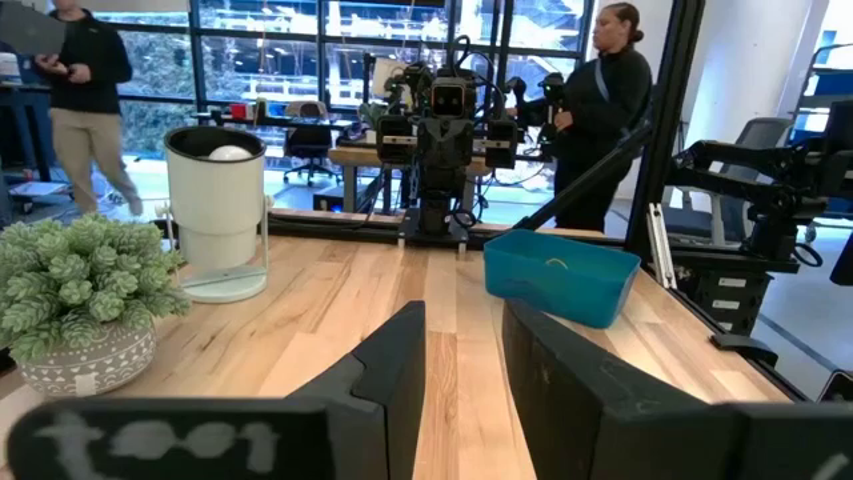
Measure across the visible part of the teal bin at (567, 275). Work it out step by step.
True size ≈ 17.8 cm
Edges: (486, 254), (627, 295)
Size in the image = √((627 - 486)² + (295 - 254)²) = 147 px
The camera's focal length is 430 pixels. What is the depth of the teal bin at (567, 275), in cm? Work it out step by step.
Distance = focal length × true size / size in the image = 430 × 17.8 / 147 = 52.1 cm
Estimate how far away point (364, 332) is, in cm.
48.3
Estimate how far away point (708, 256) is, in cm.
75.5
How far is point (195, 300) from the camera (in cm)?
52.1
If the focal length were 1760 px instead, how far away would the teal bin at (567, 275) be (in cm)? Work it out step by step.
Distance = focal length × true size / size in the image = 1760 × 17.8 / 147 = 213.1 cm
